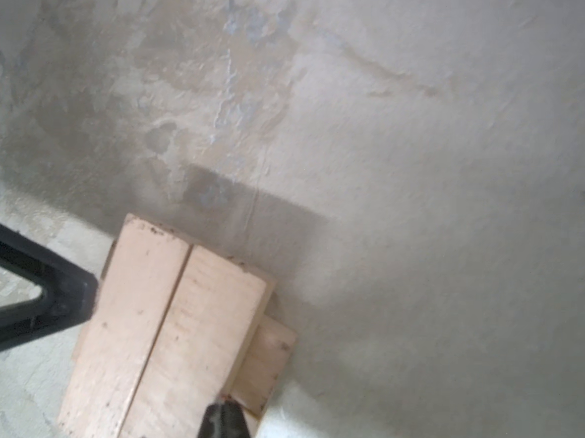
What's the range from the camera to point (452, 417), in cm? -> 10.9
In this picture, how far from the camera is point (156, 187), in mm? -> 131
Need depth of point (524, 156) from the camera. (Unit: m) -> 0.113
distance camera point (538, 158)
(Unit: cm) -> 11.2
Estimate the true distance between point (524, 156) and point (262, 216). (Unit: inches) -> 3.1
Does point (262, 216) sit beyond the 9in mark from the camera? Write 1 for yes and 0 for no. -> 0
